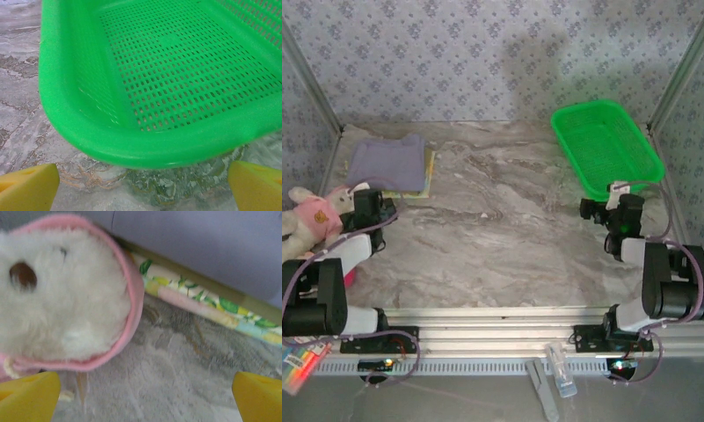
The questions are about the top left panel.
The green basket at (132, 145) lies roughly 2.9 centimeters from the fingertips.
